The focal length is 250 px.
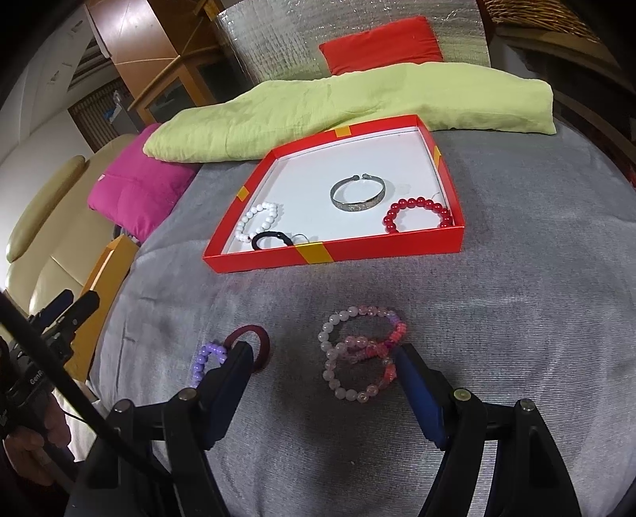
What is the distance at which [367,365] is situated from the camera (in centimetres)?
15.7

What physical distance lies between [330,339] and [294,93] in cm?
51.0

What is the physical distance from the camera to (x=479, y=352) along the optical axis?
5.20 inches

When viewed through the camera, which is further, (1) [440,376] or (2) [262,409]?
(2) [262,409]

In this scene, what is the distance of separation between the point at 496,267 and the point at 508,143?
0.850 feet

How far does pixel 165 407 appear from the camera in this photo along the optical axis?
6.1 cm

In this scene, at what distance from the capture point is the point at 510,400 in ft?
0.347

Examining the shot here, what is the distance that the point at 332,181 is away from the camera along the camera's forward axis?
298 mm

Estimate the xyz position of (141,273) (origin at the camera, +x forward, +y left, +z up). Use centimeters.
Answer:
(38.5, 35.7, 1.3)

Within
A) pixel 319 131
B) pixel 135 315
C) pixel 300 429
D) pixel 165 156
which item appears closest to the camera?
pixel 300 429

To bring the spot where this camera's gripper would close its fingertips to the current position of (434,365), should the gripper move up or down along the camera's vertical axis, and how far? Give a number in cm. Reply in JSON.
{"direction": "down", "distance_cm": 1.9}

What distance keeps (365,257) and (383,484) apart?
0.578 ft

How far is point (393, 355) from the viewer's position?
15.2 cm

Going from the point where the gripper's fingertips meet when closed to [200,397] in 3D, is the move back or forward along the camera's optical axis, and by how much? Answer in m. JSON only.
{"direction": "back", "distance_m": 0.059}

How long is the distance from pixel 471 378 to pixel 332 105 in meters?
0.433

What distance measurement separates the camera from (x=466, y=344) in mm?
139

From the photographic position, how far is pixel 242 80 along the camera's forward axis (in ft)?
2.486

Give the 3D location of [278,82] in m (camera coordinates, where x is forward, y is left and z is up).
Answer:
(0.563, 0.135, 0.611)

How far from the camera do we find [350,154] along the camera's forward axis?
1.070 ft

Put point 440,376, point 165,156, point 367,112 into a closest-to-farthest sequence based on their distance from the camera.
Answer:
point 440,376, point 367,112, point 165,156

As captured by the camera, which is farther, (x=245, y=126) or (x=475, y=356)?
(x=245, y=126)

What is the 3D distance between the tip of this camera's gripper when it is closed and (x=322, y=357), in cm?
4.7

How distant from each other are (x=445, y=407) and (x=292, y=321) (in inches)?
5.82

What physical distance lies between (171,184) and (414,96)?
0.570 meters

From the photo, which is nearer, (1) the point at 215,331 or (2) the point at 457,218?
(2) the point at 457,218

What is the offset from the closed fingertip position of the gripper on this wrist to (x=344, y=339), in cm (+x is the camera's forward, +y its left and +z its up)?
(4.5, -1.5, -0.7)

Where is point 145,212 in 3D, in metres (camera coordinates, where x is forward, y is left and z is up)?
(0.460, 0.428, 0.163)
